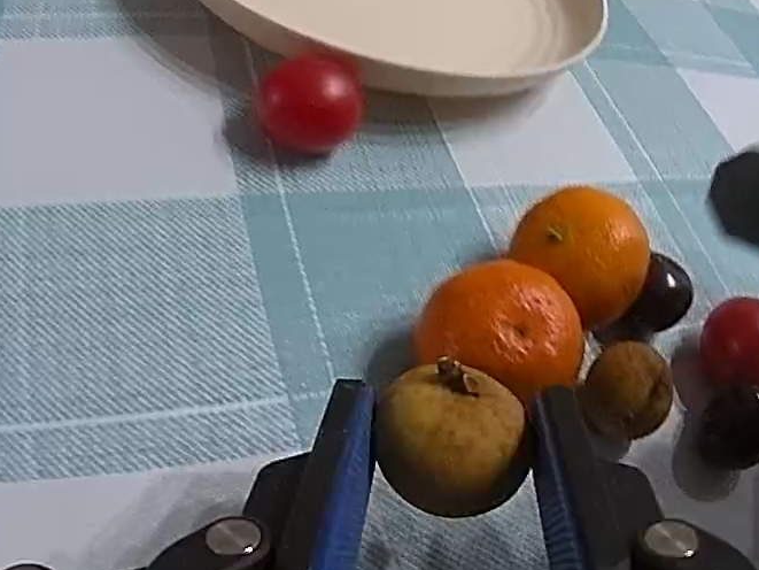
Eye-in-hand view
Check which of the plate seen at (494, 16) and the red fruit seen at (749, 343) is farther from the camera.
plate
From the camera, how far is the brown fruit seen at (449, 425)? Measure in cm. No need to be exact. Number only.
12
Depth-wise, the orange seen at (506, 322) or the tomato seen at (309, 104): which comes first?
orange
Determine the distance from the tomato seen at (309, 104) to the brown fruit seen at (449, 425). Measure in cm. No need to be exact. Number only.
14
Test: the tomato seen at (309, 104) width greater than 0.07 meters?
No.
